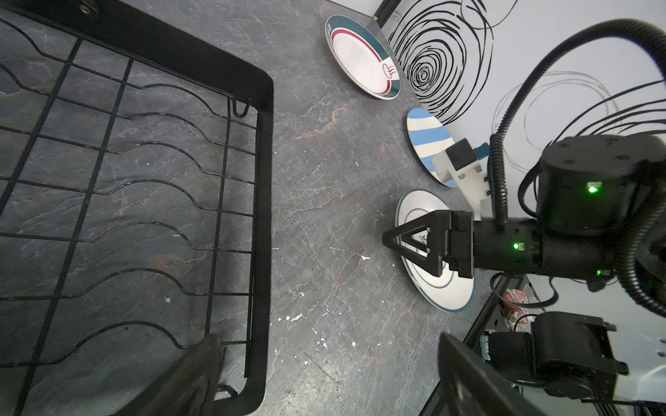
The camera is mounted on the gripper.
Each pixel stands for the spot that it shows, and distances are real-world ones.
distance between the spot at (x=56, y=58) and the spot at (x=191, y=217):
15.4 centimetres.
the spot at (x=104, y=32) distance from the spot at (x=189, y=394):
28.5 centimetres.
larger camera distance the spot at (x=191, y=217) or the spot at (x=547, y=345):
The spot at (x=547, y=345).
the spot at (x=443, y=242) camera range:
24.3 centimetres.
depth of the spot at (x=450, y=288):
39.1 centimetres.
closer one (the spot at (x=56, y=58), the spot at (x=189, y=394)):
The spot at (x=189, y=394).
